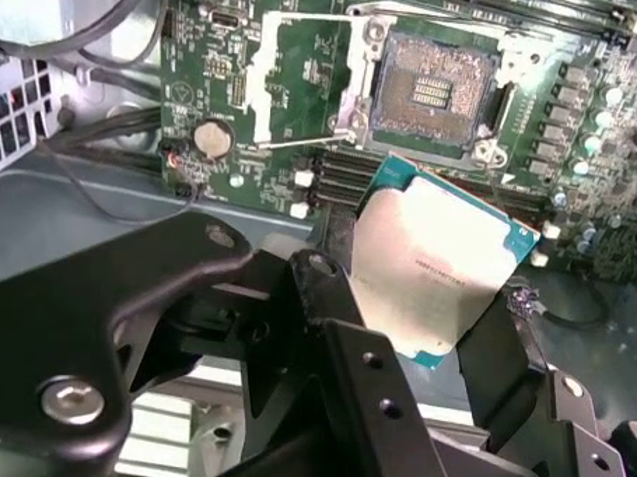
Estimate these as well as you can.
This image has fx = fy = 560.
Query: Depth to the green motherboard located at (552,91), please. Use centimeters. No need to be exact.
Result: Measured from the camera, the green motherboard located at (552,91) is 29 cm away.
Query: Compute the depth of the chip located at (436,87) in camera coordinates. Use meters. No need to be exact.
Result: From the viewpoint of this photo, the chip located at (436,87) is 0.29 m away.
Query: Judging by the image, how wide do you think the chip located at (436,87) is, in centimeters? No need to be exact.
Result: To grasp the chip located at (436,87), the gripper must open about 6 cm.
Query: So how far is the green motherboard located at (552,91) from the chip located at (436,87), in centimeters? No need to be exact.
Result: The straight-line distance between the green motherboard located at (552,91) and the chip located at (436,87) is 6 cm.
